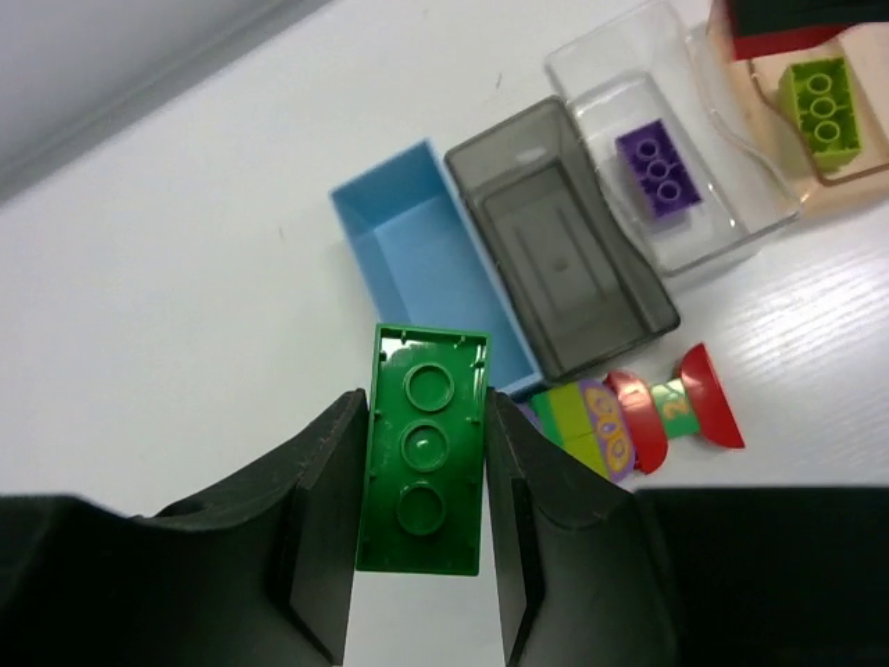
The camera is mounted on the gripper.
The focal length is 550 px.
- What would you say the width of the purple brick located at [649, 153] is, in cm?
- 3.3 centimetres
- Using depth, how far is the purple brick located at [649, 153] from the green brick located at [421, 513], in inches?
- 12.1 inches
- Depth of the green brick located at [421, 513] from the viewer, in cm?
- 13.9 centimetres
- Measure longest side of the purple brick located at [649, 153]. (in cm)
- 6.1 centimetres
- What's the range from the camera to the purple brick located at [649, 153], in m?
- 0.357 metres
